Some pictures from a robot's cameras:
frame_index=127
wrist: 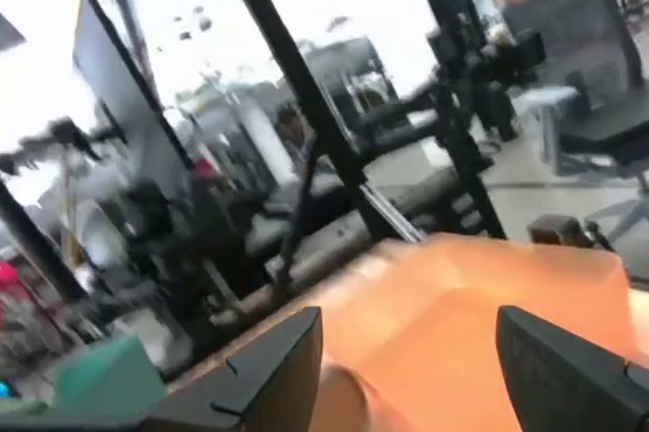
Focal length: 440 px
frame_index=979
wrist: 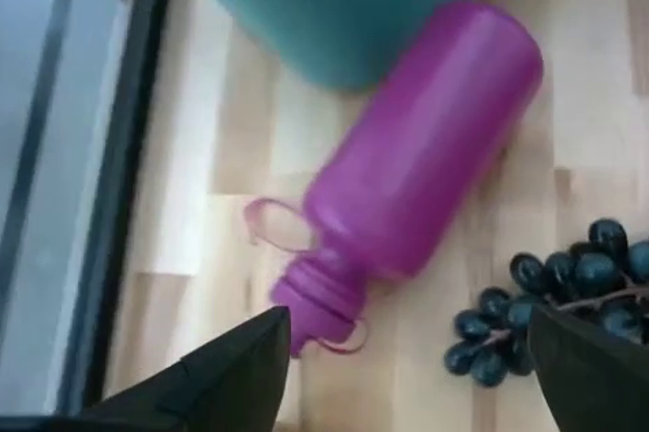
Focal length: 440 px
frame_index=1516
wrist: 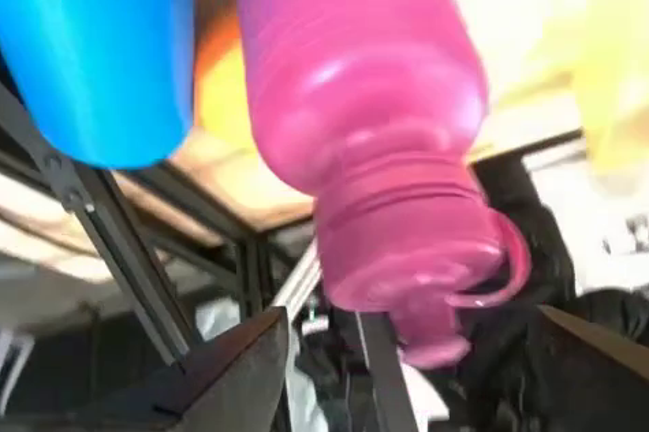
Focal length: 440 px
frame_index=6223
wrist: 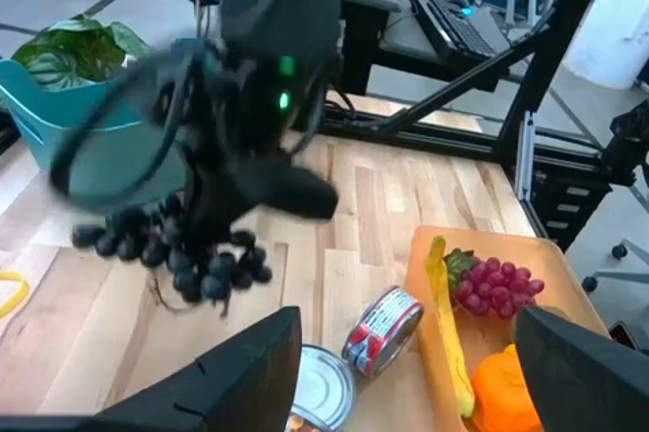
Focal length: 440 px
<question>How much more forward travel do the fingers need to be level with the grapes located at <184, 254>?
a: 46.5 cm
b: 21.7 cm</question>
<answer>b</answer>
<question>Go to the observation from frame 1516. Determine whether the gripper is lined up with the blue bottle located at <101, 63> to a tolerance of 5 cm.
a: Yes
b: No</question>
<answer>b</answer>
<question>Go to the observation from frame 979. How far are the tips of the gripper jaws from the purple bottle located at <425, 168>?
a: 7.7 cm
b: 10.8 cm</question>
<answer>b</answer>
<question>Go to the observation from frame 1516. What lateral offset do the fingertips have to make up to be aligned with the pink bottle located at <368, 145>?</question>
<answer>Left by 1.1 cm</answer>
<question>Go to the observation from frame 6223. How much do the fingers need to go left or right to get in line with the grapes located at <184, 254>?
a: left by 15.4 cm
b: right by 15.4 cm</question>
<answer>a</answer>
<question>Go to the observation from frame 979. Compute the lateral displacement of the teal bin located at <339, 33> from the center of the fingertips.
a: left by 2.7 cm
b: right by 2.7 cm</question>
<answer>a</answer>
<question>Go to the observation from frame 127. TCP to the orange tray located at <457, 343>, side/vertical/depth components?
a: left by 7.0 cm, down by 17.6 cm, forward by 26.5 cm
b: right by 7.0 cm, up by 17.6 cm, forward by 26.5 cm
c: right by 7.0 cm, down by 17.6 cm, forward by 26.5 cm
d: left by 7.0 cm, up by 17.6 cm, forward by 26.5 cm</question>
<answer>c</answer>
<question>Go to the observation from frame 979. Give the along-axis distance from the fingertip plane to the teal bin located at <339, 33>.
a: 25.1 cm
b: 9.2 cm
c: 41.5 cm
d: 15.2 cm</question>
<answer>d</answer>
